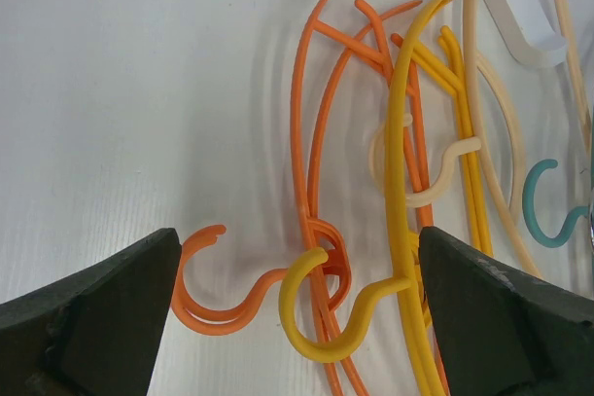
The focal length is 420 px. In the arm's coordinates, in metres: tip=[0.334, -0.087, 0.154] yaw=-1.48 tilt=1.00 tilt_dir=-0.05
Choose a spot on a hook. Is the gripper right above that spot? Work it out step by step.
Hook: pixel (331, 351)
Spot straight below the gripper: (254, 231)
Offset right in the image: about 0.034 m
Offset up in the image: about -0.064 m
Image right, in the arm's axes = (cos(yaw), sin(yaw)) = (cos(-1.48), sin(-1.48)) = (0.091, -0.996)
Image up, in the arm's axes = (-sin(yaw), cos(yaw)) = (0.996, 0.091)
Move = offset right * image right + offset up * image up = 0.034 * (0.091, -0.996) + (-0.064) * (0.996, 0.091) = (-0.061, -0.040) m
Target = tip + move = (0.334, -0.087) + (-0.061, -0.040) = (0.273, -0.127) m
Distance to move = sqrt((-0.061)^2 + (-0.040)^2) = 0.073 m
Lined up (within 0.02 m)? 0.073 >= 0.02, so no
